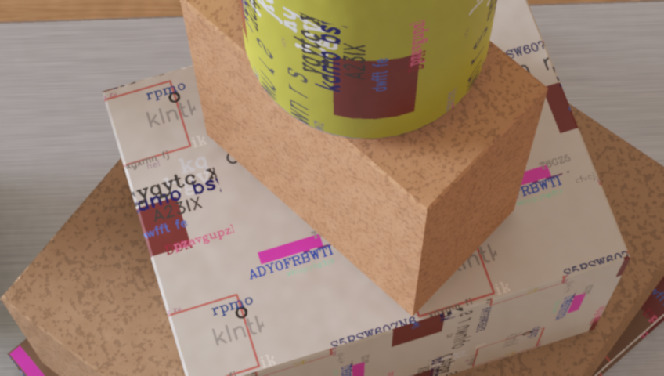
**Looking at this photo, what's the depth of the spot at pixel column 85, row 356 in centimetres?**
61.3 centimeters

**What's the distance from my viewpoint to the spot at pixel column 444, row 142 in centimetres?**
44.4 centimeters

**Let me know the depth of the spot at pixel column 179, row 126. In centimetres, please.**
55.2 centimeters

**From the camera's point of view, how much farther is the spot at pixel column 112, row 356 than the spot at pixel column 504, row 104 in centimetres?**
16.5 centimeters

